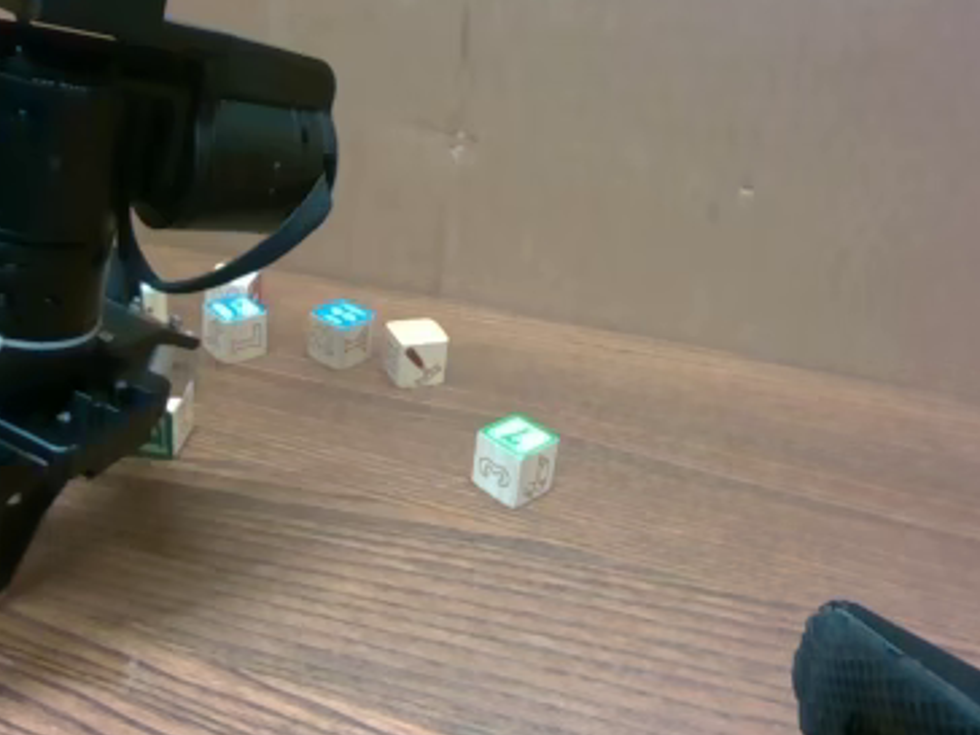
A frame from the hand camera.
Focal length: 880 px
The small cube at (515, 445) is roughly 40 millimetres across.
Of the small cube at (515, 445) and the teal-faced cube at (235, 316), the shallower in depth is the small cube.
